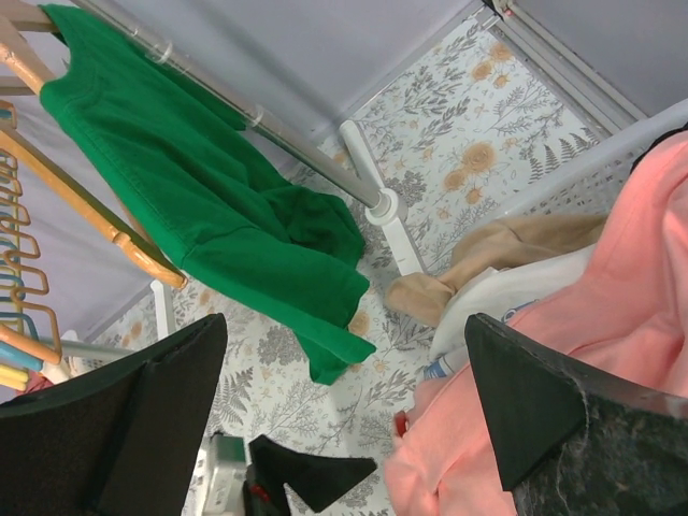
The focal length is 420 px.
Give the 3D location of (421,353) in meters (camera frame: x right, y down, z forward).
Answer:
(0.093, 0.114, 0.530)

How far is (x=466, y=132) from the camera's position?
0.588m

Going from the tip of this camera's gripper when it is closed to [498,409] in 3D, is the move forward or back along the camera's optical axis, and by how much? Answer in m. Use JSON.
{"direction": "back", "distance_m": 0.032}

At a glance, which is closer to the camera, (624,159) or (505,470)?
(505,470)

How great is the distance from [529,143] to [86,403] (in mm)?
564

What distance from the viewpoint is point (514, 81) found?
56.9 centimetres

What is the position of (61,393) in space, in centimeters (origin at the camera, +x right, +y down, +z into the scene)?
(-5.2, 2.4, 7.6)

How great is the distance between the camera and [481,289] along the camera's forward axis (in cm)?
34.5

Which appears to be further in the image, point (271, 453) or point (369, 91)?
point (369, 91)

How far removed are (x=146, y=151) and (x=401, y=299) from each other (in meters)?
0.250

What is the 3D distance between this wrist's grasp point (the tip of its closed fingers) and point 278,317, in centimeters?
18.3

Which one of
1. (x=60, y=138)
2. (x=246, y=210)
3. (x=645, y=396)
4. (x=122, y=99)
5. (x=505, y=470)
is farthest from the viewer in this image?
(x=60, y=138)

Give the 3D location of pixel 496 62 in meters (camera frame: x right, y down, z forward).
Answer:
(0.210, -0.284, 0.593)

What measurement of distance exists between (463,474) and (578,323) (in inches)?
5.21

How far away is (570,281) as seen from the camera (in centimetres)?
30.3

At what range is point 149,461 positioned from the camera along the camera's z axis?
9.2cm

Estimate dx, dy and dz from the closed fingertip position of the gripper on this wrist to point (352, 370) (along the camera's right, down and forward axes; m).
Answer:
(0.006, 0.129, 0.428)

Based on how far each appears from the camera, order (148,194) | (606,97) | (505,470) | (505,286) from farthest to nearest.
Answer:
(606,97)
(505,286)
(148,194)
(505,470)

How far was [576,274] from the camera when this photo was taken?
306 millimetres

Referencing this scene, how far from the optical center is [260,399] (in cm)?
65.2

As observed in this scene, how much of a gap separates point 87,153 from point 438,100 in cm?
49.6

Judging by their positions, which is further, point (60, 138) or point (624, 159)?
point (60, 138)

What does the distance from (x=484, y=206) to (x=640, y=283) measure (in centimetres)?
28.5

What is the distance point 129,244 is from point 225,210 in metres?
0.080

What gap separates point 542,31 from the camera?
22.94 inches

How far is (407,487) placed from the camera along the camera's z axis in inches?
13.50

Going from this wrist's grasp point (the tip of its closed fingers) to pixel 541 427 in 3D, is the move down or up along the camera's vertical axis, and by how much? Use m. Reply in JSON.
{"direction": "down", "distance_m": 0.017}
